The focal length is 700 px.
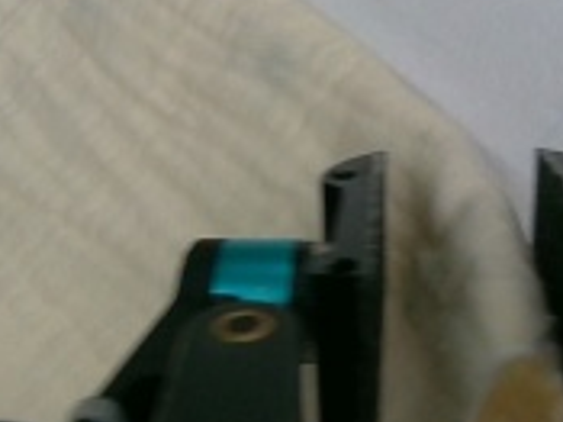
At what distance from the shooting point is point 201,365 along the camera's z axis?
64 millimetres

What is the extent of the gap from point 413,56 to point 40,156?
0.087 m

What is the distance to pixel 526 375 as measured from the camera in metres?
0.086

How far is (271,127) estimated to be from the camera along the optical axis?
13.5 centimetres

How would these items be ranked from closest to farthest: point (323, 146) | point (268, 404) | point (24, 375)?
point (268, 404) < point (323, 146) < point (24, 375)

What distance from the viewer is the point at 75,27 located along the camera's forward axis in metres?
0.179

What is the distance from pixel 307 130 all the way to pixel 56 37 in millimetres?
83

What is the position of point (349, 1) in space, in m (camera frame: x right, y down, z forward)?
(0.016, -0.047, 0.155)

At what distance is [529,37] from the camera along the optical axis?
0.447 ft

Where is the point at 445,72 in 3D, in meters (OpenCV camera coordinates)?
(0.034, -0.028, 0.140)

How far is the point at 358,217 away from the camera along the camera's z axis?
3.25 inches

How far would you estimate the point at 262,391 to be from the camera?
0.198 feet

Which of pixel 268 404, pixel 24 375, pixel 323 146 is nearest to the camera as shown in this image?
pixel 268 404

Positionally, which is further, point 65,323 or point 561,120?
point 65,323

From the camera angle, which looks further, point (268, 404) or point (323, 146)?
point (323, 146)

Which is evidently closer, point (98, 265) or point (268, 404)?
point (268, 404)

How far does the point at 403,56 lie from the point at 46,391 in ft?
0.318

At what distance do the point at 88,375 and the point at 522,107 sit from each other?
0.098 metres

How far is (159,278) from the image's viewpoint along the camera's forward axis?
0.143 metres

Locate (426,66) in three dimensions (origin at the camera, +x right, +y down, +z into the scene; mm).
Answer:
(30, -30, 142)

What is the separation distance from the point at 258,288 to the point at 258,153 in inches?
2.32

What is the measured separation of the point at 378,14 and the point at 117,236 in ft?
0.238

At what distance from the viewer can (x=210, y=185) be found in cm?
13.9
